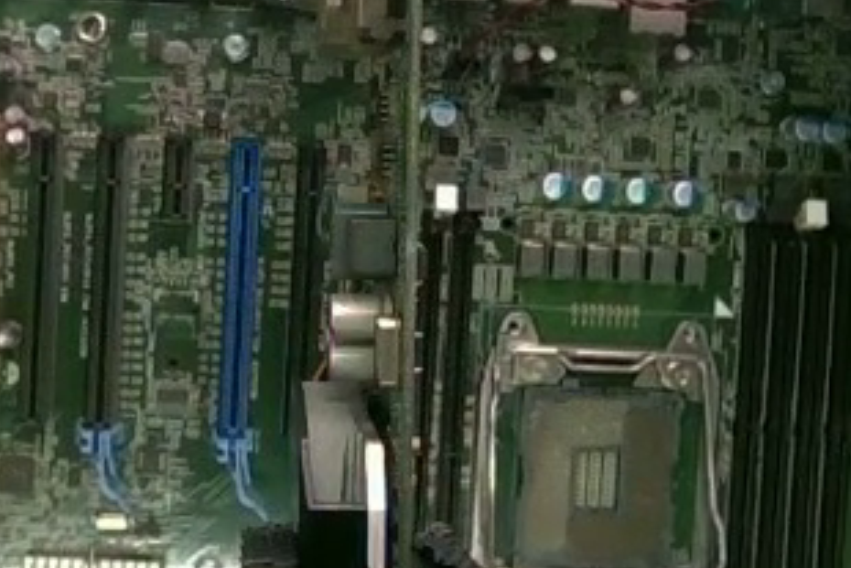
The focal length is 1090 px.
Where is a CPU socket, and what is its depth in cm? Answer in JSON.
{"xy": [597, 528], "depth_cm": 34.0}
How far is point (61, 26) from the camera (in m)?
0.336
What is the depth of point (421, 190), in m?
0.338
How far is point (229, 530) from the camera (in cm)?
33.8
